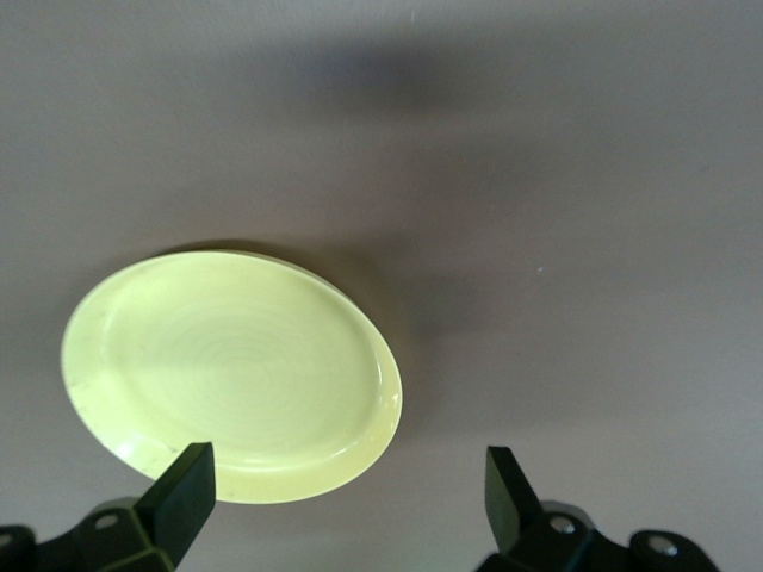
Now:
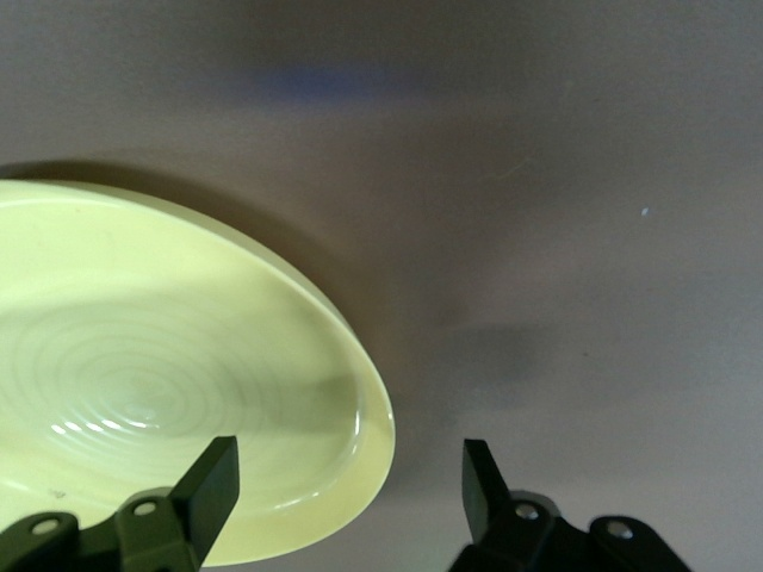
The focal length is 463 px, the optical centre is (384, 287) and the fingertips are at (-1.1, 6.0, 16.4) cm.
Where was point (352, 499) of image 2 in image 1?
[371, 452]
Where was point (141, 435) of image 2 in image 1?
[236, 405]
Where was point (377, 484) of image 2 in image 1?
[387, 441]
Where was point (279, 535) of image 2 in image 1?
[324, 480]
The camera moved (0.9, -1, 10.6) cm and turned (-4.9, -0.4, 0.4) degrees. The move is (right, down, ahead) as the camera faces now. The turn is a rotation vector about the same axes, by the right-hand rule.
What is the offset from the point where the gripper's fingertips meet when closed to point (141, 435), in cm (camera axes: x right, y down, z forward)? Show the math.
Same point in image 1: (236, 405)
Lens distortion: small
Without the rotation = (236, 405) rotated by (4.9, 0.4, -0.4) degrees = (243, 364)
Parallax in x = 243 - 141 = 102 px
Pixels from centre = 243 - 384 = -141 px
Depth = (focal length × move right - pixels from centre × move ahead) / parallax = (463 × 0.9 - (-141) × 10.6) / 102 = (416.7 - (-1494.6)) / 102 = 1911.3 / 102 = 18.7 cm
Right of the camera = (x - centre x) × depth / focal length = (141 - 384) × 18.7 / 463 = -9.8 cm
Down from the camera = (y - centre y) × depth / focal length = (435 - 287) × 18.7 / 463 = 6.0 cm
Offset = (right, down, depth) - fingertips = (-9.8, 6.0, 18.7) - (-1.1, 6.0, 16.4) = (-8.7, 0.0, 2.3) cm
Would the fingertips close on that exact spot? no
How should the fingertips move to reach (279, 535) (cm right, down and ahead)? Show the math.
Same point in image 1: (324, 480)
Lens distortion: small
Without the rotation = (324, 480) rotated by (4.9, 0.4, -0.4) degrees = (330, 435)
Parallax in y = 435 - 535 = -100 px
Pixels from centre = 435 - 287 = 148 px
Depth = (focal length × move down - pixels from centre × move ahead) / parallax = (463 × (-1) - 148 × 10.6) / (-100) = (-463 - 1568.8) / (-100) = -2031.8 / (-100) = 20.3 cm
Right of the camera ≈ -4.7 cm
Down from the camera ≈ 11.0 cm
Offset = (right, down, depth) - fingertips = (-4.7, 11.0, 20.3) - (-1.1, 6.0, 16.4) = (-3.6, 5.0, 3.9) cm
Would the fingertips close on that exact spot? no
